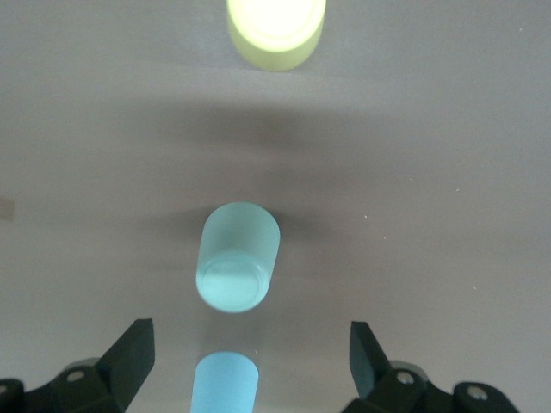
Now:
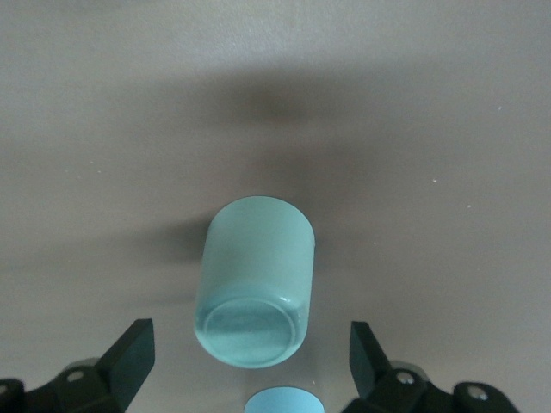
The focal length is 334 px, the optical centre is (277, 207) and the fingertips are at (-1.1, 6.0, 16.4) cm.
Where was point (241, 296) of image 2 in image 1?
[232, 259]
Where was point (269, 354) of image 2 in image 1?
[242, 300]
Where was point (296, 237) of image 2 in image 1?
[270, 234]
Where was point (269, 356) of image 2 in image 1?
[241, 302]
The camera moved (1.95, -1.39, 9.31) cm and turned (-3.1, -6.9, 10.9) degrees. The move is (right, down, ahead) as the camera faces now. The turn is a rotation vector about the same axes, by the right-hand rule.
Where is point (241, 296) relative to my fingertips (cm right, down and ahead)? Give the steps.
Same point in image 1: (232, 259)
Lens distortion: small
Corrected for the turn = (232, 259) rotated by (3.1, 6.9, -10.9) degrees = (281, 244)
Disparity in y = 244 − 296 = -52 px
Pixels from centre = 244 − 207 = 37 px
Depth = (focal length × move down − pixels from centre × move ahead) ÷ disparity = (334 × (-1.39) − 37 × 9.31) ÷ (-52) = (-464.26 − 344.47) ÷ (-52) = -808.73 ÷ (-52) = 15.6 cm
Right of the camera = (x − centre x) × depth ÷ focal length = (241 − 277) × 15.6 ÷ 334 = -1.7 cm
Down from the camera = (y − centre y) × depth ÷ focal length = (296 − 207) × 15.6 ÷ 334 = 4.2 cm
From the fingertips = (right, down, depth) − fingertips = (-1.7, 4.2, 15.6) − (-1.1, 6.0, 16.4) = (-0.6, -1.8, -0.8) cm
Between the fingers? no
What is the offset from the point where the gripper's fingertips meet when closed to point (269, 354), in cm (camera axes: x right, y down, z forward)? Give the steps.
Same point in image 1: (242, 300)
Lens distortion: small
Corrected for the turn = (242, 300) rotated by (3.1, 6.9, -10.9) degrees = (299, 282)
Disparity in y = 282 − 354 = -72 px
Pixels from centre = 282 − 207 = 75 px
Depth = (focal length × move down − pixels from centre × move ahead) ÷ disparity = (334 × (-1.39) − 75 × 9.31) ÷ (-72) = (-464.26 − 698.25) ÷ (-72) = -1162.51 ÷ (-72) = 16.1 cm
Right of the camera = (x − centre x) × depth ÷ focal length = (269 − 277) × 16.1 ÷ 334 = -0.4 cm
Down from the camera = (y − centre y) × depth ÷ focal length = (354 − 207) × 16.1 ÷ 334 = 7.1 cm
From the fingertips = (right, down, depth) − fingertips = (-0.4, 7.1, 16.1) − (-1.1, 6.0, 16.4) = (0.7, 1.1, -0.3) cm
Between the fingers? maybe
